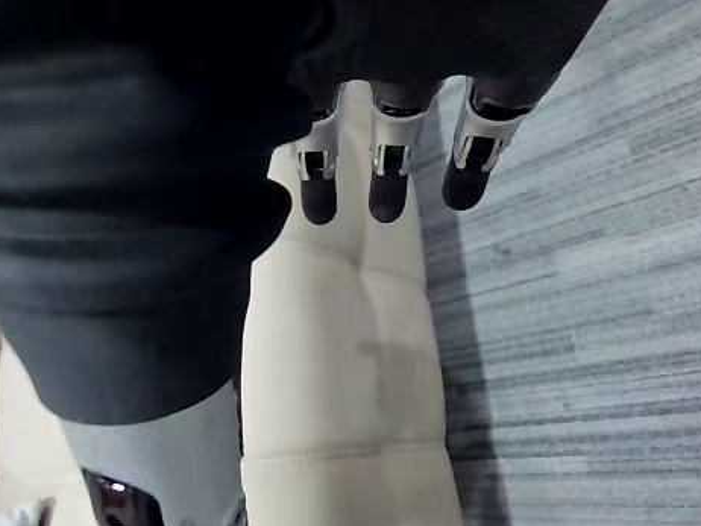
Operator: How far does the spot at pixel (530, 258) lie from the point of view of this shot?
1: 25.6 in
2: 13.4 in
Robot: 1
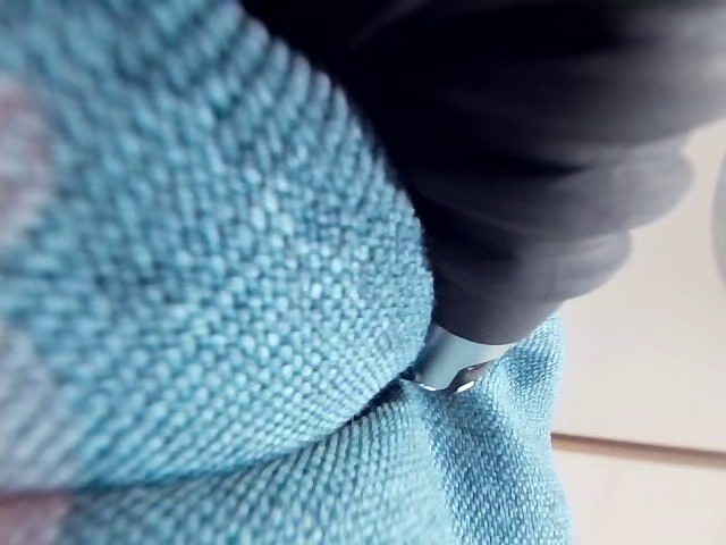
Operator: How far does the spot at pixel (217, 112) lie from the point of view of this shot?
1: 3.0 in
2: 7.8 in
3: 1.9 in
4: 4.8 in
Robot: 3
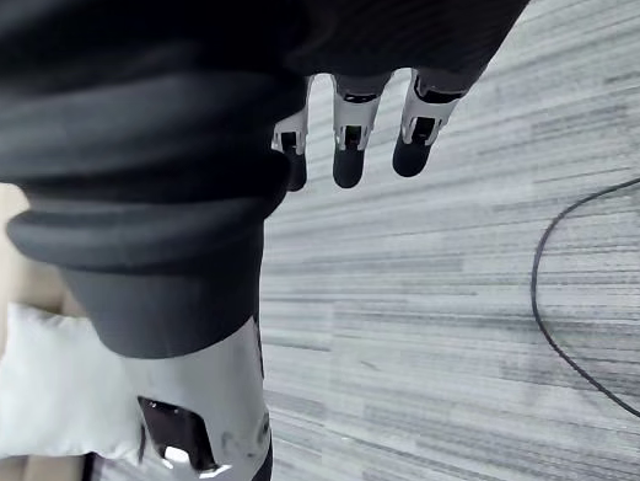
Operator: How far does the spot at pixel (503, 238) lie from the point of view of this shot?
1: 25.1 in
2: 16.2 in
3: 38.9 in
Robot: 1
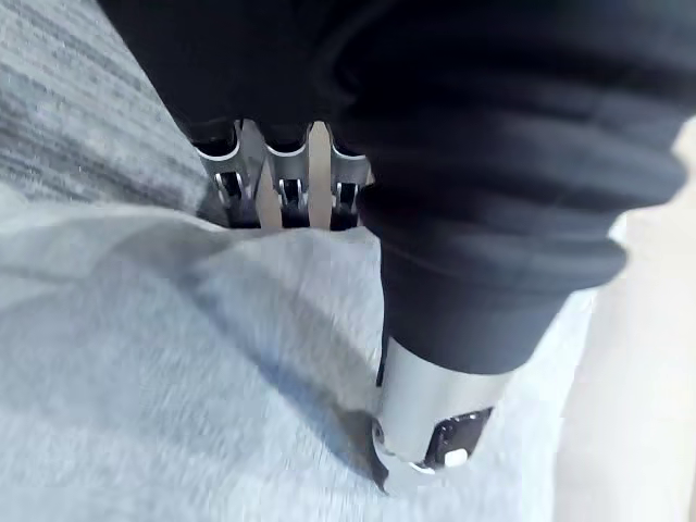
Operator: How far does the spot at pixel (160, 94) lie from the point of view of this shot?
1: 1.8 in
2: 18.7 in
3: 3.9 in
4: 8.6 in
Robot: 3
